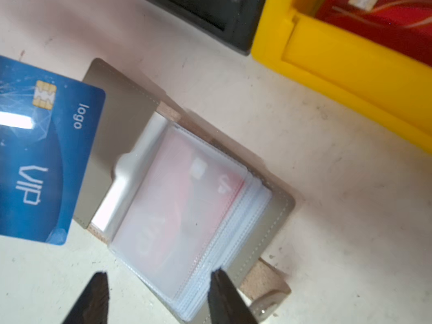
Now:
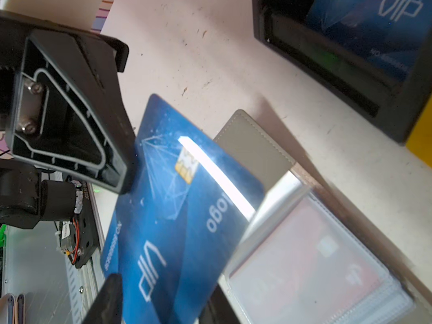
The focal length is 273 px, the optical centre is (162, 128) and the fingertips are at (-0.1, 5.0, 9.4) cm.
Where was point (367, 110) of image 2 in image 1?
[216, 26]
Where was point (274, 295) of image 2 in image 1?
[160, 237]
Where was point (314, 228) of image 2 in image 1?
[184, 156]
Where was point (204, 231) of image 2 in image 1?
[73, 131]
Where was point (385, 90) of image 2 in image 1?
[229, 1]
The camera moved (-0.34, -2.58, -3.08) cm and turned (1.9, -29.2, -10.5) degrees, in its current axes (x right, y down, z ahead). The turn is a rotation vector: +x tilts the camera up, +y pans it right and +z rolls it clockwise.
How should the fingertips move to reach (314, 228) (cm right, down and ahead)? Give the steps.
Match in image 1: (184, 156)
Lens distortion: small, but non-square pixels can throw off triangulation
Depth ≈ 17.7 cm
Right of the camera ≈ 9.9 cm
Down from the camera ≈ 6.1 cm
Offset = (right, down, depth) − fingertips = (9.9, 6.1, 17.7) − (-0.1, 5.0, 9.4) = (10.0, 1.1, 8.3) cm
Between the fingers? no
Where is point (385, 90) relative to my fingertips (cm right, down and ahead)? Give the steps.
Match in image 1: (229, 1)
Lens distortion: small
Corrected for the turn = (229, 1) rotated by (-1.9, 29.2, 10.5) degrees = (446, 4)
Shift in y = 4 − 90 = -86 px
Pixels from centre = 4 − 128 = -124 px
Depth = (focal length × move down − pixels from centre × move ahead) ÷ shift = (273 × (-2.58) − (-124) × (-3.08)) ÷ (-86) = (-704.34 − 381.92) ÷ (-86) = -1086.26 ÷ (-86) = 12.6 cm
Right of the camera ≈ 10.4 cm
Down from the camera ≈ -1.6 cm
Offset = (right, down, depth) − fingertips = (10.4, -1.6, 12.6) − (-0.1, 5.0, 9.4) = (10.5, -6.6, 3.2) cm
Between the fingers? no
